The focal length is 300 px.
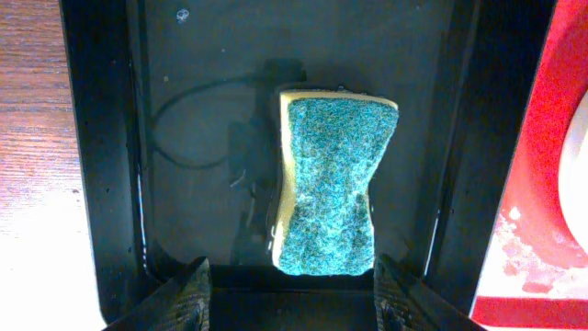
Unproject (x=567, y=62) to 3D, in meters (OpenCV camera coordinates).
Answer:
(0.147, -0.056, 0.159)

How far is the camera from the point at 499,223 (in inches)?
7.28

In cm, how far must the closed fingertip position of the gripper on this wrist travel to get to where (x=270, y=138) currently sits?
8.5

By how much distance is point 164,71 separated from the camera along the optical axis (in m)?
0.151

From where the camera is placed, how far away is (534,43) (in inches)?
4.84

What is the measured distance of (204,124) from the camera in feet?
0.523

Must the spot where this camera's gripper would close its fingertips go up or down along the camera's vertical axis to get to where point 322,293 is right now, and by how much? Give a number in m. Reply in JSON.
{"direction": "down", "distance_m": 0.048}

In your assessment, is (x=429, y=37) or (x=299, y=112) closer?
(x=299, y=112)

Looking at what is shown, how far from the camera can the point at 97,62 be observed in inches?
4.91

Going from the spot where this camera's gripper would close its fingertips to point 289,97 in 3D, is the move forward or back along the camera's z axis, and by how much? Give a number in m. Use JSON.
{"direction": "forward", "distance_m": 0.041}

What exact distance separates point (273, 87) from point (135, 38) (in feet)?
0.234

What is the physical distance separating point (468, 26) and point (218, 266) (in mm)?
193

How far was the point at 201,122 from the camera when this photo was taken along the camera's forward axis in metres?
0.159

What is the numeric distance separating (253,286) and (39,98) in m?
0.158

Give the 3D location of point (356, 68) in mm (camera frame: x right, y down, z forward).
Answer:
(33, -51, 155)

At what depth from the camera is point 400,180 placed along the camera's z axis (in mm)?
173

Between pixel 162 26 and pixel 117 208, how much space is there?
0.092m

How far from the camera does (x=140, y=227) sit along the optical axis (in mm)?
168

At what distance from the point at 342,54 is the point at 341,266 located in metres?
0.110

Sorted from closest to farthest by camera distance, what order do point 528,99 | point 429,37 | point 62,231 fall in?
point 528,99, point 429,37, point 62,231

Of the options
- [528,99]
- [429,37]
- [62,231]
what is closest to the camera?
[528,99]

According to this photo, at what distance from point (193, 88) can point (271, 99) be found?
0.041m

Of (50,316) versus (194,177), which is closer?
(194,177)

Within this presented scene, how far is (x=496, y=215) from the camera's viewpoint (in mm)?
140

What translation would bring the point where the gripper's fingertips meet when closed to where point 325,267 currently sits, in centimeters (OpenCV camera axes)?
(1.7, 1.9, 5.9)

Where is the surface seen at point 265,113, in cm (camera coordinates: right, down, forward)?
(-1.5, -2.8, 16.0)

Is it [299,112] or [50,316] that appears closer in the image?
[299,112]
